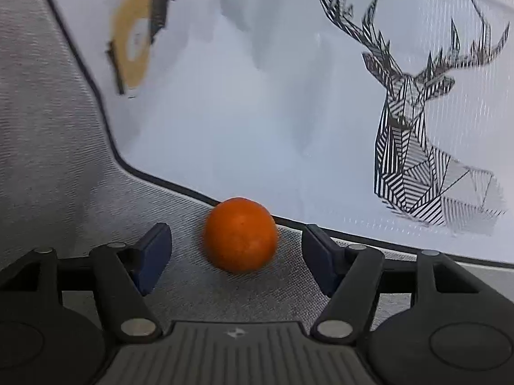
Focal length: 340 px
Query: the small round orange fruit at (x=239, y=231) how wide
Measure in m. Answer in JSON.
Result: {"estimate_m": 0.036}
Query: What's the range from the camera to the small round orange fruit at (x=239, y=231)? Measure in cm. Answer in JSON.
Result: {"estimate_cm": 15.5}
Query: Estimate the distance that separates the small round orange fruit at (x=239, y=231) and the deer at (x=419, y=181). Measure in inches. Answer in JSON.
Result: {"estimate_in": 5.5}
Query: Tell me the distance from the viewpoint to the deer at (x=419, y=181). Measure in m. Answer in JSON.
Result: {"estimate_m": 0.212}
